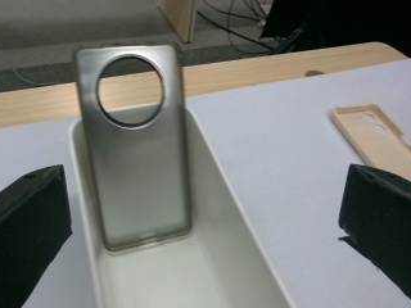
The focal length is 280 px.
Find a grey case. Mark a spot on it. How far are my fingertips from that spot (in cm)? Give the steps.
Where the fingertips would meet: at (205, 172), depth: about 11.4 cm
Grey case: at (139, 173), depth: about 23.3 cm
Ahead = object depth - fingertip depth = 23.3 - 11.4 = 11.9 cm
Right of the fingertips: about -4.5 cm
Down from the fingertips: about 0.9 cm
Distance = sqrt(ahead^2 + right^2 + down^2) = sqrt(11.9^2 + (-4.5)^2 + 0.9^2) = 12.8 cm
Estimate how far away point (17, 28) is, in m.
1.738
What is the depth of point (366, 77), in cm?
47.2
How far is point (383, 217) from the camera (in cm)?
7.5
